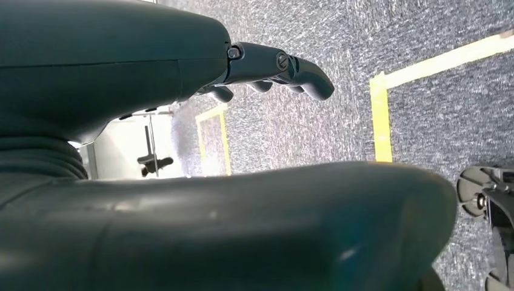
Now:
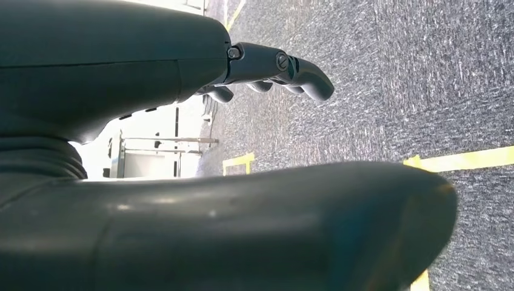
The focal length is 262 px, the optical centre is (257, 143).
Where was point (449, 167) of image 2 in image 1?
[410, 78]
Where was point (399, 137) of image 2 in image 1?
[364, 57]
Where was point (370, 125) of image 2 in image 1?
[337, 51]
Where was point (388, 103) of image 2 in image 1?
[353, 25]
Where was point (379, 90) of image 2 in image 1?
[343, 12]
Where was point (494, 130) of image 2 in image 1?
[449, 34]
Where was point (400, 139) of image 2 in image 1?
[366, 59]
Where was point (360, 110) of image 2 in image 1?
[326, 37]
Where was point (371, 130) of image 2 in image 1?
[338, 56]
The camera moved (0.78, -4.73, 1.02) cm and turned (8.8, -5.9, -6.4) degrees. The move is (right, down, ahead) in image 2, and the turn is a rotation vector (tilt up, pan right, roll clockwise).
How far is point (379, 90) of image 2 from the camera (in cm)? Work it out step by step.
In image 1: (343, 12)
Lens distortion: small
Corrected for the turn = (343, 12) rotated by (-8.8, 5.9, 6.4) degrees = (380, 66)
Shift in y = 66 - 90 = -24 px
Pixels from centre = 66 - 143 = -77 px
Depth = (focal length * move down - pixels from centre * move ahead) / shift = (262 * (-4.73) - (-77) * 1.02) / (-24) = (-1239.26 - (-78.54)) / (-24) = -1160.72 / (-24) = 48.4 cm
